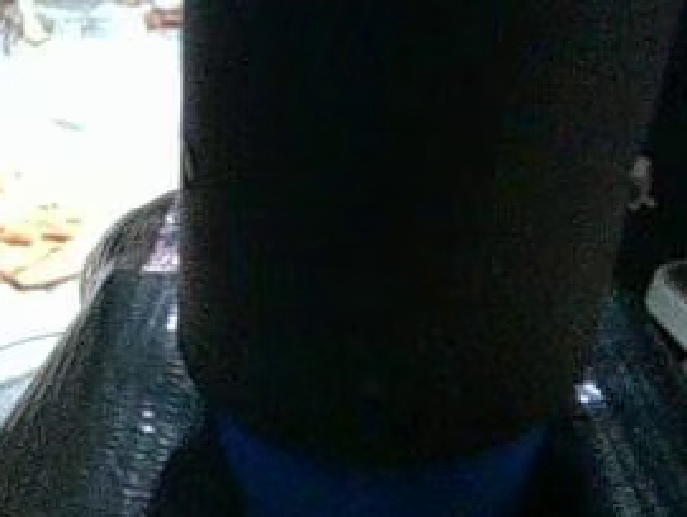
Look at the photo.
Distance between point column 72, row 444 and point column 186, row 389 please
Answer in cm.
About 0.8 centimeters.

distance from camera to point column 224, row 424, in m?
The depth is 0.063 meters.

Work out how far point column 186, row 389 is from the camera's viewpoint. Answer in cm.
Roughly 6.1 centimeters.

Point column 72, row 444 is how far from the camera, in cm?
5.7 centimeters or so.

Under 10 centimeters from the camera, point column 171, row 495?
yes

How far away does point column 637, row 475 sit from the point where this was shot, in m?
Estimated at 0.060 meters.

